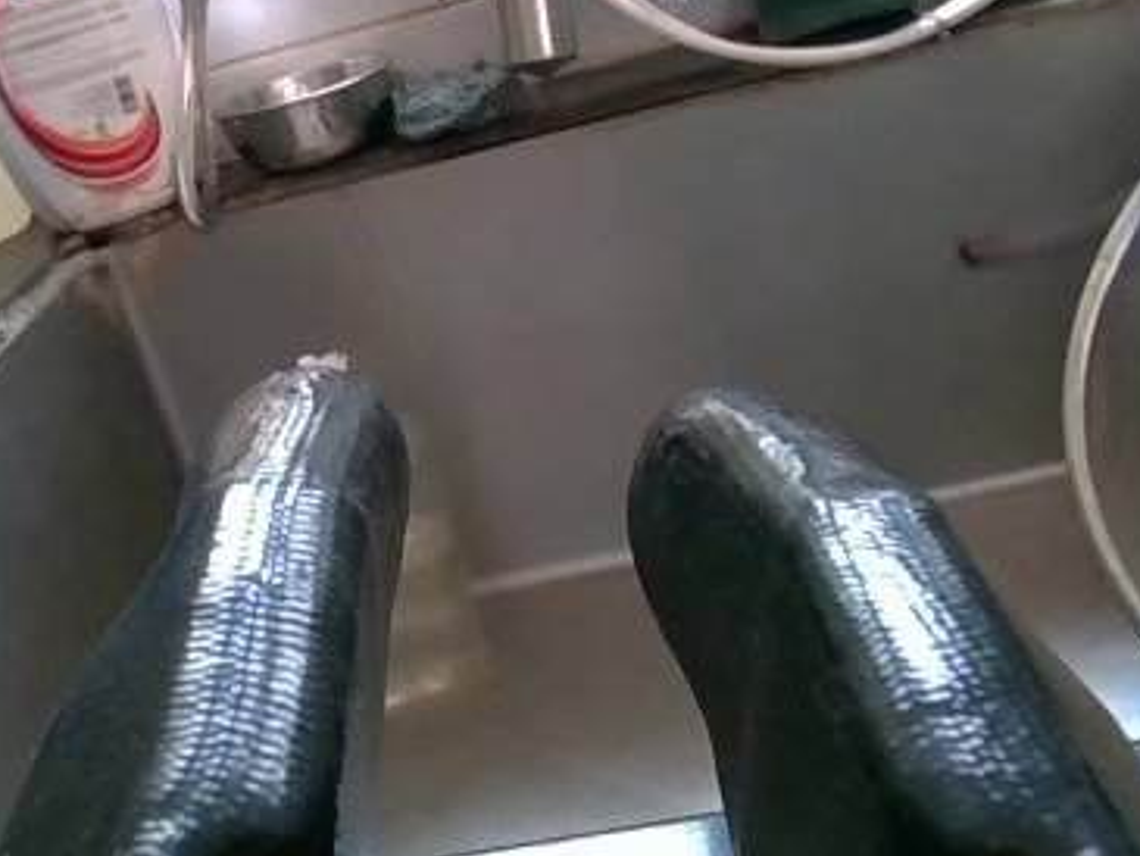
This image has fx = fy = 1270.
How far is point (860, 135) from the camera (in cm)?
52.5
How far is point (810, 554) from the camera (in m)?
0.070
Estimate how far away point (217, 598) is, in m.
0.065
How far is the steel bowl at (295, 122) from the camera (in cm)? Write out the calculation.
True size: about 7.2 cm
Edge pixels: (235, 142), (392, 90)
Apparent size = sqrt((392 - 235)^2 + (142 - 90)^2) = 165 px
Depth = focal length * true size / apparent size = 1270 * 7.2 / 165 = 55.4 cm
